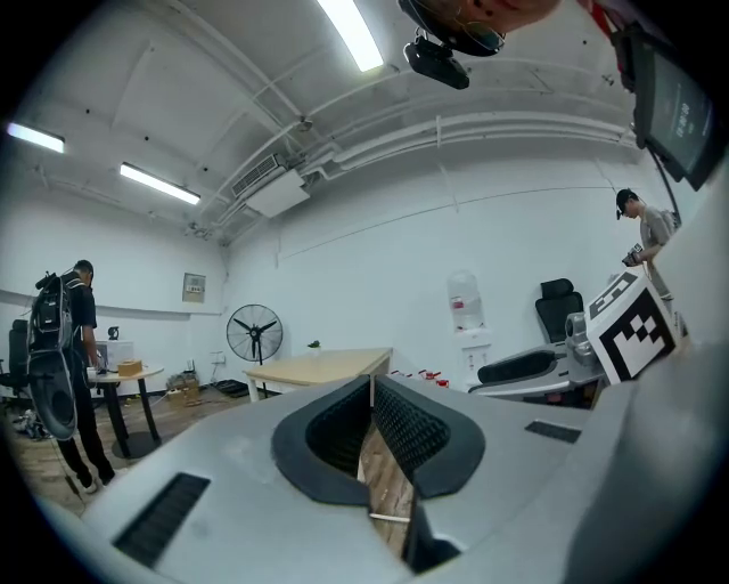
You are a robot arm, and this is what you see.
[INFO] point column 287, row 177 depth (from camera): 1.7 m.
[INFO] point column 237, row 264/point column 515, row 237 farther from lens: Point column 237, row 264.
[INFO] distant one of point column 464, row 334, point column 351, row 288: Point column 351, row 288.
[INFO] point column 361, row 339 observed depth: 1.8 m.
